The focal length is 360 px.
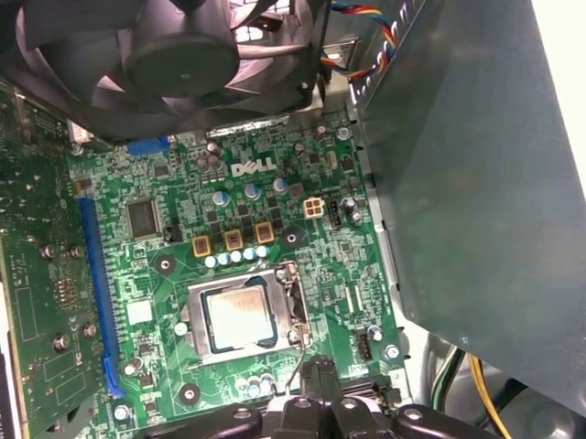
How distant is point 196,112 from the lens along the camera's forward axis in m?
0.162

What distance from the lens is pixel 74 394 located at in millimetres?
163

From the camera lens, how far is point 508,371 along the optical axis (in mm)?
118

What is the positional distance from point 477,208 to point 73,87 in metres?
0.141

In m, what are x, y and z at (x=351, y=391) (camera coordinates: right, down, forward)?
(0.032, 0.094, 0.201)

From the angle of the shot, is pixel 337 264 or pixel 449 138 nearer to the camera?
pixel 449 138

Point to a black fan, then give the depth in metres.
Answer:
(174, 56), 0.110 metres

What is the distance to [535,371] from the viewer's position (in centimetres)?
10.4

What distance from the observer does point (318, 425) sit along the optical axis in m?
0.098

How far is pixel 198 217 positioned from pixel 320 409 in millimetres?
134

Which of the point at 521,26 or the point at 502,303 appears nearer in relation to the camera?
the point at 521,26

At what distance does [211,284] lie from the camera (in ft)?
0.676

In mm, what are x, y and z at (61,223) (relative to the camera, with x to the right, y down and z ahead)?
(-115, 0, 179)

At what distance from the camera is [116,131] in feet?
0.495

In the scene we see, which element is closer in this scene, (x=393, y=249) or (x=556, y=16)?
(x=556, y=16)

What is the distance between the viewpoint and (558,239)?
0.085 meters

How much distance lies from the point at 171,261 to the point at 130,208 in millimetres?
39

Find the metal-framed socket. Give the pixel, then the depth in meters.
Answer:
(240,315), 0.202 meters

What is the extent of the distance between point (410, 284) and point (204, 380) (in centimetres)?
12.8
